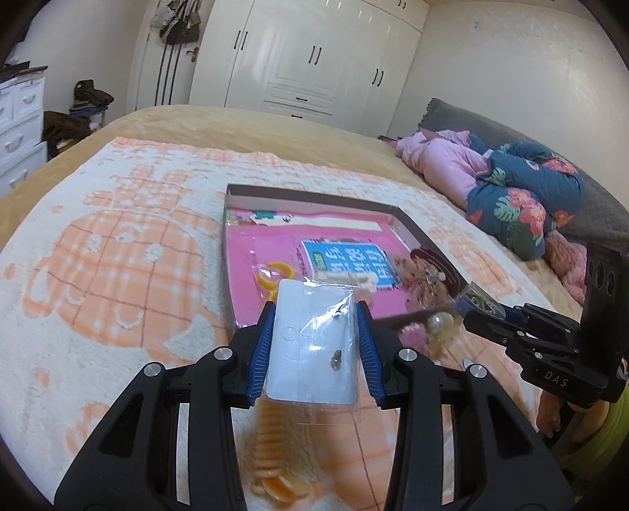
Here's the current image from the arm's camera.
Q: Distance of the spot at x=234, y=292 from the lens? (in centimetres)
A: Its depth is about 21.7 centimetres.
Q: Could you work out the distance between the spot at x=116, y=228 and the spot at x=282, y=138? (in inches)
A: It's about 28.2 inches.
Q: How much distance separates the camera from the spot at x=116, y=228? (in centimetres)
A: I'd estimate 22.0 centimetres.
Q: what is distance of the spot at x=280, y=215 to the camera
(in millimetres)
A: Somewhere near 349 millimetres.
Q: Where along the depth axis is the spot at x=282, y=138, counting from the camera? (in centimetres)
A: Looks like 81.5 centimetres.
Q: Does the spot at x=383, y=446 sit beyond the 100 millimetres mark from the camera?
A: yep
